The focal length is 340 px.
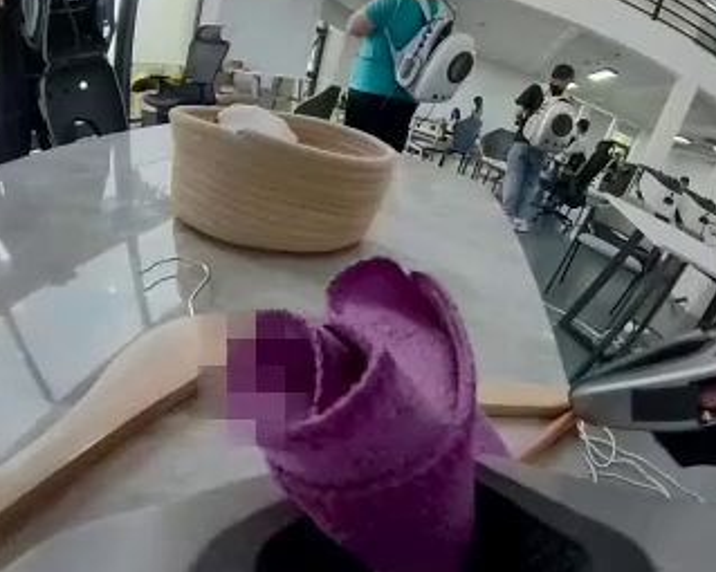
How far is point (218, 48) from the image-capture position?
8.795 ft

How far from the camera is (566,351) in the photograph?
1.64m

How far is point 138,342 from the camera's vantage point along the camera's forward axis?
0.558 ft

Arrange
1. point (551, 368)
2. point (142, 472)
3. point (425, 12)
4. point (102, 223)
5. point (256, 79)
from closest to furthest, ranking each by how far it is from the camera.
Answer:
point (142, 472)
point (551, 368)
point (102, 223)
point (425, 12)
point (256, 79)

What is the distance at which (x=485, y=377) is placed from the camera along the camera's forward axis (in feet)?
0.68

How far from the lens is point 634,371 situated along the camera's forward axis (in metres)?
0.16

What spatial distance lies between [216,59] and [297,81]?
2205mm

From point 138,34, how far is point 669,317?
5.68 m

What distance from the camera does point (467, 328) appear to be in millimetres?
249

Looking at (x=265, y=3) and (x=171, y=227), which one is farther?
(x=265, y=3)

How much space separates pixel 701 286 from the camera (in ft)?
7.33

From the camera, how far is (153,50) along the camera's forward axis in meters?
2.93

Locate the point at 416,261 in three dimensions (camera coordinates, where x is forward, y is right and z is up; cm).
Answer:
(32.4, 5.6, 2.4)

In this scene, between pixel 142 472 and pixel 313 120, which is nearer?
pixel 142 472

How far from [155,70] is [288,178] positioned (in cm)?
416.3

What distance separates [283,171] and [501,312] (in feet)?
0.70

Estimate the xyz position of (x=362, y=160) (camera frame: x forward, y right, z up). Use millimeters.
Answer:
(247, 2, 94)

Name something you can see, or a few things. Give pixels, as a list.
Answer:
- cloth (366, 416)
